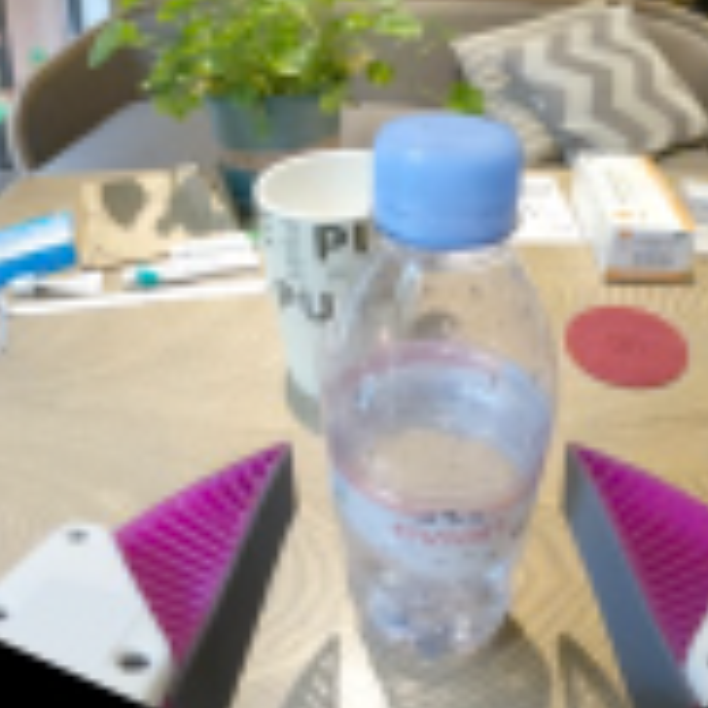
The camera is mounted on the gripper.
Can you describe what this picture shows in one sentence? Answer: A clear plastic bottle with a blue cap stands on a pale wooden table between two purple-and-grey gripper fingers, with a white cup with dark lettering, a red disc, a small box and a leafy potted plant behind or beside it.
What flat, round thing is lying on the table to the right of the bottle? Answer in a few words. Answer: A red disc, like a coaster
How much is the distance from the red round coaster at (629, 343) to the leafy potted plant at (282, 17)? (in centimeters) Reply in plain English. Answer: Straight line: 38.3 cm.
Estimate the distance from the camera to the round wooden table at (10, 425). (in centimeters) Reply in plain English. Answer: Close to 34.7 cm.
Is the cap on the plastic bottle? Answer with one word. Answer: Yes
